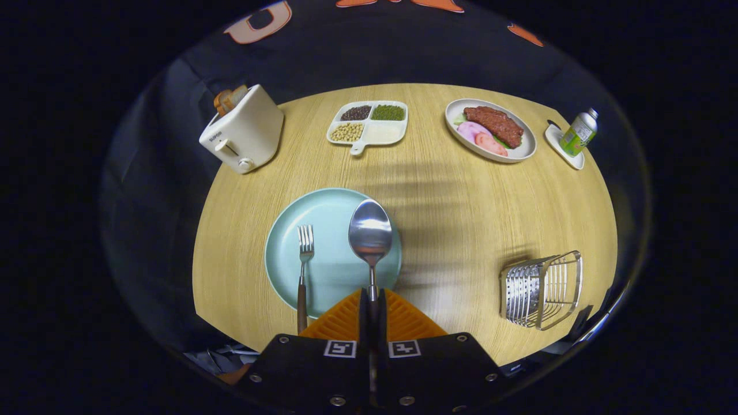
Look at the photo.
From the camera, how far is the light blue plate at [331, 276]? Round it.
The camera sees the light blue plate at [331, 276] at a depth of 25cm.
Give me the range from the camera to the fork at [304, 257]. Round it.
In this image, the depth of the fork at [304, 257] is roughly 26cm.
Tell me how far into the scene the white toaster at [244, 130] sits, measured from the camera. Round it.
Seen from the camera, the white toaster at [244, 130] lies at a depth of 26cm.
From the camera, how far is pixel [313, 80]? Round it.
In this image, the depth of pixel [313, 80] is roughly 49cm.
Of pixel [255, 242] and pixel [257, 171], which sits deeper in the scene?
Of pixel [255, 242] and pixel [257, 171], the one farther from the camera is pixel [257, 171].
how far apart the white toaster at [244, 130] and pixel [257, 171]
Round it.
The Euclidean distance from the white toaster at [244, 130] to pixel [257, 171] measures 13cm.
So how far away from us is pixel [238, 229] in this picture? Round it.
The range from the camera to pixel [238, 229] is 31cm.
